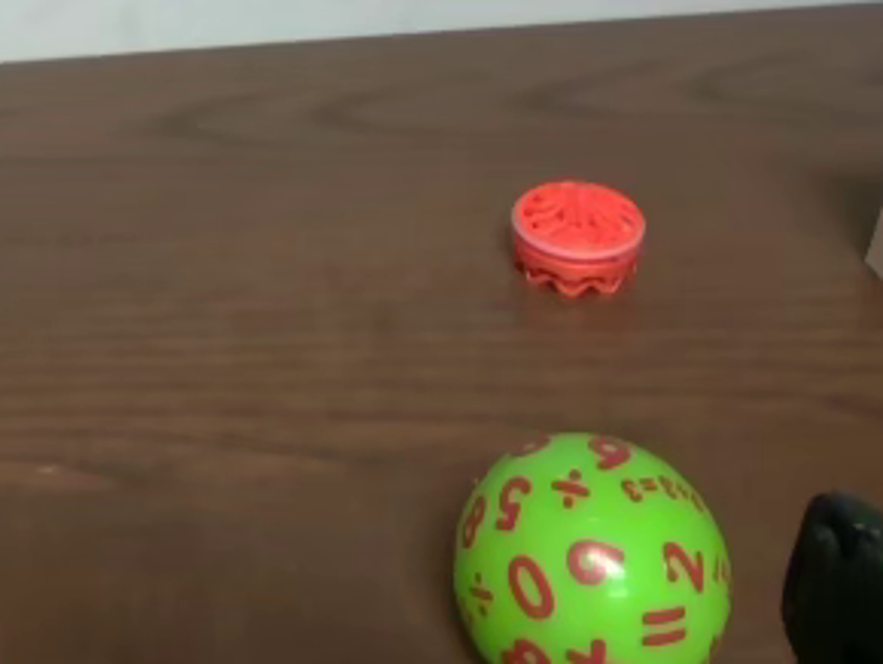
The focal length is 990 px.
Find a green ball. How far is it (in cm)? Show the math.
Position in the image: (589, 565)
Endpoints: (454, 556), (728, 595)
Size in pixels = sqrt((728 - 454)^2 + (595 - 556)^2) = 277 px
Real size ≈ 6.2 cm
Distance from the camera = focal length * real size / size in pixels = 990 * 6.2 / 277 = 22.2 cm
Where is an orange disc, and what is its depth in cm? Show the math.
Position in the image: (576, 220)
Endpoints: (516, 237), (640, 237)
Size in pixels = 640 - 516 = 124 px
Real size ≈ 4.8 cm
Distance from the camera = focal length * real size / size in pixels = 990 * 4.8 / 124 = 38.3 cm
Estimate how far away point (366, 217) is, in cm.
44.2
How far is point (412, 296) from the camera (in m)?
0.392
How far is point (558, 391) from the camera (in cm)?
34.4
